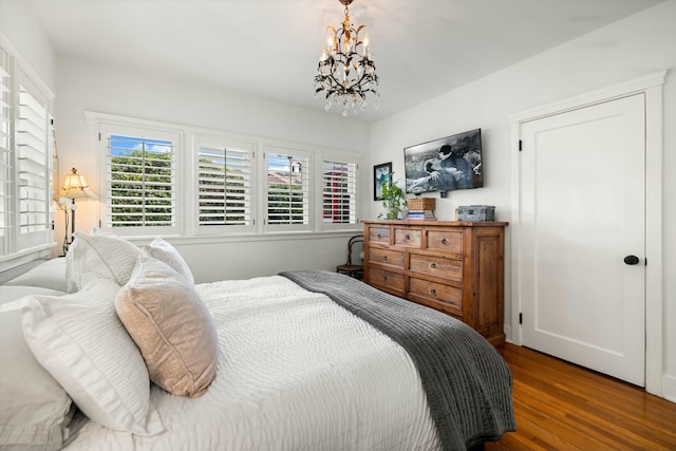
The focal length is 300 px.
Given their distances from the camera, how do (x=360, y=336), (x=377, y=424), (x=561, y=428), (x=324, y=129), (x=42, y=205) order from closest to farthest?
(x=377, y=424), (x=360, y=336), (x=561, y=428), (x=42, y=205), (x=324, y=129)

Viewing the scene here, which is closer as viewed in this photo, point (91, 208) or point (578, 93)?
point (578, 93)

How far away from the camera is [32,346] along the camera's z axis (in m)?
0.75

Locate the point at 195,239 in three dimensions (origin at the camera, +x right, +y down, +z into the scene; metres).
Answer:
(-1.57, 0.15, 3.34)

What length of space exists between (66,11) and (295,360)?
114 inches

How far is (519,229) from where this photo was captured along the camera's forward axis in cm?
289

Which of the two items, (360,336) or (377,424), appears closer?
(377,424)

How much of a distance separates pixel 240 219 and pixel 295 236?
0.74 m

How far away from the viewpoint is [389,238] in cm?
353

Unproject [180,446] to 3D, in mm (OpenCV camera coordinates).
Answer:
(-420, 587, 801)

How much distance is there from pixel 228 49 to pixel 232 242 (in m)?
2.00

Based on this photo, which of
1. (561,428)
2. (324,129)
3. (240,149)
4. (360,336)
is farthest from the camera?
(324,129)

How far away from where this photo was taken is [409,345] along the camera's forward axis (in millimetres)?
1265

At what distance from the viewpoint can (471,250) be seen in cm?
265

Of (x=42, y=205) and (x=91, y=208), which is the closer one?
(x=42, y=205)

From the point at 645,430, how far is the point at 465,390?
1410 mm

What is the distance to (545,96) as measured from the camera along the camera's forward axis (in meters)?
2.67

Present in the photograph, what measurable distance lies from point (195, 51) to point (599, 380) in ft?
13.8

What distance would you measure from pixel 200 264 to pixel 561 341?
11.8 feet

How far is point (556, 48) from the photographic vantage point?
2584 millimetres

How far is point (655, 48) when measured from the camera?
6.88 ft

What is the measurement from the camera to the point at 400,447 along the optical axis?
3.55 feet

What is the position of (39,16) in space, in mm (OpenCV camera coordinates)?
(-2179, -1527, 2201)
